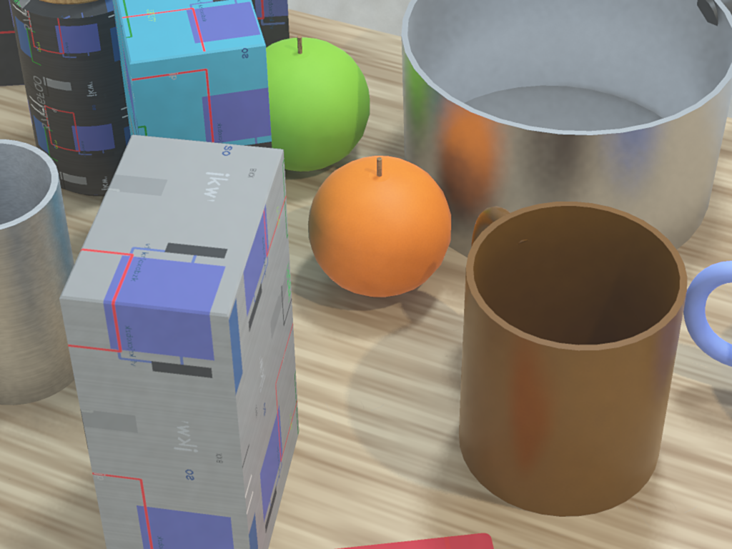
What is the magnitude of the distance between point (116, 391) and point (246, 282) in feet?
0.213

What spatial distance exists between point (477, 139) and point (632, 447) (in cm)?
17.5

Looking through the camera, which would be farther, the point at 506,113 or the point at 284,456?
the point at 506,113

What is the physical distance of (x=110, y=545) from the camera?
0.672 metres

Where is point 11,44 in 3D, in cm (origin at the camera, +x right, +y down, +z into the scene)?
(-20.3, -13.2, 93.3)

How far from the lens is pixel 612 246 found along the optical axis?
2.352ft

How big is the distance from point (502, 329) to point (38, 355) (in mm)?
227

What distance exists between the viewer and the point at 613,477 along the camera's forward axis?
2.302 feet

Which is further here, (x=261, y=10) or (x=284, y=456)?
(x=261, y=10)

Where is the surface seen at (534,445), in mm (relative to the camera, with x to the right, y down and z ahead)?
(71, 72, 687)

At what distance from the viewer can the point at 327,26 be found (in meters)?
0.996

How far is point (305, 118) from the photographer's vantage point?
846 millimetres

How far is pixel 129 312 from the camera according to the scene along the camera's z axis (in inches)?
22.70

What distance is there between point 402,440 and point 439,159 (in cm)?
15.0

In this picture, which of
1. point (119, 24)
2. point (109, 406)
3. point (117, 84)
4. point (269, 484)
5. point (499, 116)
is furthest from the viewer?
point (499, 116)

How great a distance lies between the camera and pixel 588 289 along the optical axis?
2.426 ft

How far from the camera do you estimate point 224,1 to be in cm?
71.8
